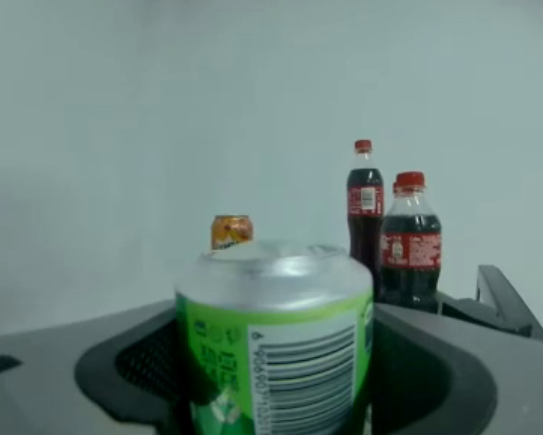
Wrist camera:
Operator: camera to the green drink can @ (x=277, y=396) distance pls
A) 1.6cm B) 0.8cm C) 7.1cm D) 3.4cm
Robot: C) 7.1cm
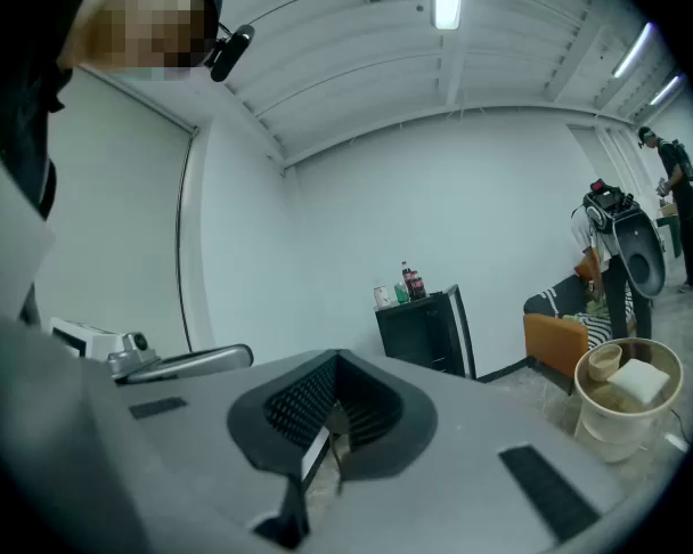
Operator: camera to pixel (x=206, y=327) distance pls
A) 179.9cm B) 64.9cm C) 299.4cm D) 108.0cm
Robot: B) 64.9cm
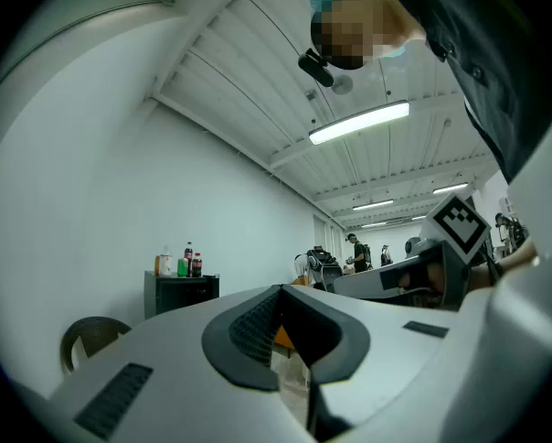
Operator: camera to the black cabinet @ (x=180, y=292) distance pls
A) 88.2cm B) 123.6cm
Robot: A) 88.2cm
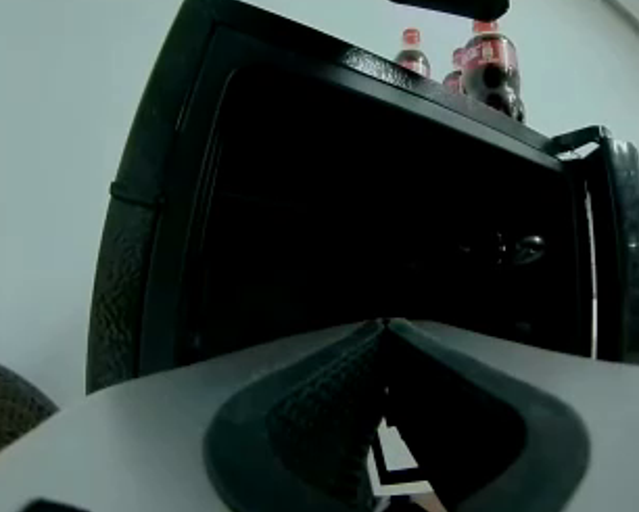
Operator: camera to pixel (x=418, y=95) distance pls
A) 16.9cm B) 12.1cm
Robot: A) 16.9cm
